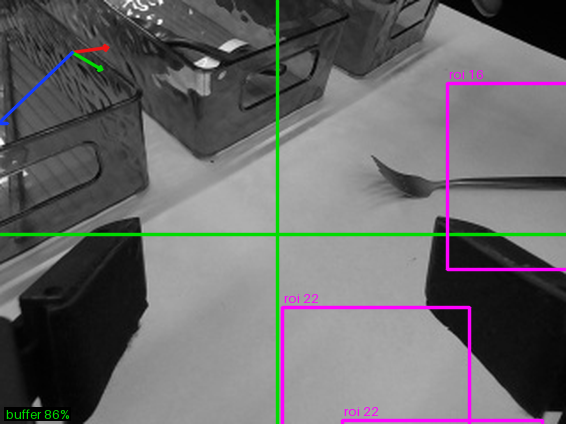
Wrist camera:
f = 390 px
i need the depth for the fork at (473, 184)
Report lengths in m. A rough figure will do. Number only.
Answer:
0.32
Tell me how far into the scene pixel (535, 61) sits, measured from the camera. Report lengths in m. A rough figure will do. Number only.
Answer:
0.49
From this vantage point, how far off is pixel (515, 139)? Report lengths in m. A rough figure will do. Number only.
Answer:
0.38
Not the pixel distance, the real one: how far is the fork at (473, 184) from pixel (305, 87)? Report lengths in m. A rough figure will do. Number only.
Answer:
0.16
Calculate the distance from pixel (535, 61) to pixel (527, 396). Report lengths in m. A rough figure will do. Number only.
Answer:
0.54
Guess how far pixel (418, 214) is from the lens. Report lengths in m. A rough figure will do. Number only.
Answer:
0.29
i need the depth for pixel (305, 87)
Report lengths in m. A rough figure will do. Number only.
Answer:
0.33
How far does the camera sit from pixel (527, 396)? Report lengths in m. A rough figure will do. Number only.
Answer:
0.07
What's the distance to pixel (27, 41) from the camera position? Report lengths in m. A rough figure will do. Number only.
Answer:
0.31
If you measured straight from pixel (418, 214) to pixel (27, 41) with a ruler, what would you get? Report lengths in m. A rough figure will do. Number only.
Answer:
0.35
